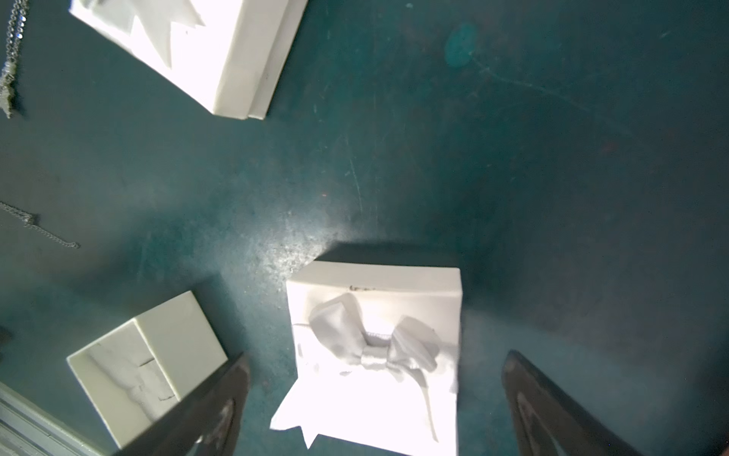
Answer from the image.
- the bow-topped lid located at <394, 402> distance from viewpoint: 11.0 cm
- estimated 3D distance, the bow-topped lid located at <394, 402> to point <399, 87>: 12.7 cm
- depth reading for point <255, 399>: 16.7 cm
